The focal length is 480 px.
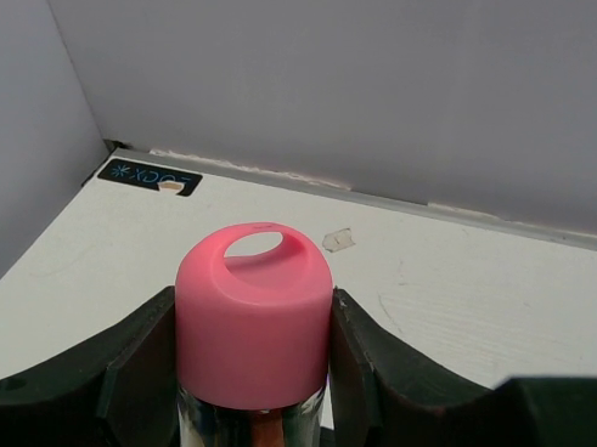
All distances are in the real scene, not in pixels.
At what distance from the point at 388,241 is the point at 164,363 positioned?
1.077 feet

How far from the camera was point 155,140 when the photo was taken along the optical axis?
53.6 cm

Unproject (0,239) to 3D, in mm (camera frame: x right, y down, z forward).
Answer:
(-287, 15, 442)

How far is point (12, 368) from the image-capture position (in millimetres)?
343

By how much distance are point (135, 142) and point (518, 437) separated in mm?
563

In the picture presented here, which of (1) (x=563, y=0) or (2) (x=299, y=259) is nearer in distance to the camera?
(2) (x=299, y=259)

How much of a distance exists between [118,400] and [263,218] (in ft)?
1.214

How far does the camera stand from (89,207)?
46.8cm

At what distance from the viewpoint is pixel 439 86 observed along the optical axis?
15.49 inches

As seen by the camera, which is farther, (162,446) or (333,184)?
(333,184)

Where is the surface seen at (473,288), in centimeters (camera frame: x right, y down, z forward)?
(13.9, 5.2, 38.6)

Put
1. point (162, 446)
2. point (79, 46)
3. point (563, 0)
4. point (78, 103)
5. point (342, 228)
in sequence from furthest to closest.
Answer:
point (78, 103) → point (79, 46) → point (342, 228) → point (563, 0) → point (162, 446)

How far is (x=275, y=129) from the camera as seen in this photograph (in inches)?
18.69

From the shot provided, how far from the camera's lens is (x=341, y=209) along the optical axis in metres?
0.454

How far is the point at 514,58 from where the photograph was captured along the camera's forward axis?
36.1 centimetres

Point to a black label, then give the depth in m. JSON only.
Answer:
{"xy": [148, 176], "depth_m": 0.498}

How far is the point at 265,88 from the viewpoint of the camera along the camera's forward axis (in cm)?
44.4

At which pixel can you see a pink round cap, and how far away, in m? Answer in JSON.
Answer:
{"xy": [253, 320], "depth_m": 0.112}

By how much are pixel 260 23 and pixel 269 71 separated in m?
0.042
